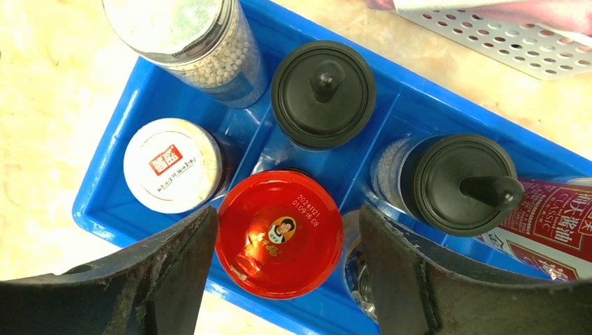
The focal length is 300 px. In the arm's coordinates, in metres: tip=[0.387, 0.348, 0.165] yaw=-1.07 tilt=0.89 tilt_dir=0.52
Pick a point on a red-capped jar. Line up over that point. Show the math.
Red-capped jar: at (280, 230)
Going straight down, the gripper lands at: (288, 210)
Error right in the picture ~ -0.004 m
Error up in the picture ~ -0.009 m
Picture right, in the arm's axes = (cos(yaw), sin(yaw)) = (cos(-1.07), sin(-1.07)) = (0.480, -0.877)
Picture up, in the arm's axes = (-sin(yaw), cos(yaw)) = (0.877, 0.480)
Move = error right * picture right + error up * picture up = -0.004 * (0.480, -0.877) + (-0.009) * (0.877, 0.480) = (-0.010, -0.001) m
Goal = tip + move = (0.387, 0.348) + (-0.010, -0.001) = (0.377, 0.347) m
Length of the move = sqrt((-0.010)**2 + (-0.001)**2) = 0.010 m
Lined up before the move (within 0.02 m)? 0.010 < 0.02, so yes
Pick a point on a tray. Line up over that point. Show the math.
Tray: at (420, 109)
Going straight down, the gripper lands at: (288, 210)
Error right in the picture ~ 0.100 m
Error up in the picture ~ 0.070 m
Picture right, in the arm's axes = (cos(yaw), sin(yaw)) = (cos(-1.07), sin(-1.07)) = (0.480, -0.877)
Picture up, in the arm's axes = (-sin(yaw), cos(yaw)) = (0.877, 0.480)
Move = error right * picture right + error up * picture up = 0.100 * (0.480, -0.877) + 0.070 * (0.877, 0.480) = (0.109, -0.054) m
Goal = tip + move = (0.387, 0.348) + (0.109, -0.054) = (0.496, 0.294) m
Length of the move = sqrt(0.109**2 + (-0.054)**2) = 0.122 m
Lined up before the move (within 0.02 m)? 0.122 >= 0.02, so no
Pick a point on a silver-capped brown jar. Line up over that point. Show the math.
Silver-capped brown jar: at (190, 35)
Going straight down, the gripper lands at: (288, 210)
Error right in the picture ~ -0.044 m
Error up in the picture ~ 0.080 m
Picture right, in the arm's axes = (cos(yaw), sin(yaw)) = (cos(-1.07), sin(-1.07)) = (0.480, -0.877)
Picture up, in the arm's axes = (-sin(yaw), cos(yaw)) = (0.877, 0.480)
Move = error right * picture right + error up * picture up = -0.044 * (0.480, -0.877) + 0.080 * (0.877, 0.480) = (0.049, 0.077) m
Goal = tip + move = (0.387, 0.348) + (0.049, 0.077) = (0.436, 0.425) m
Length of the move = sqrt(0.049**2 + 0.077**2) = 0.091 m
Lined up before the move (within 0.02 m)? 0.091 >= 0.02, so no
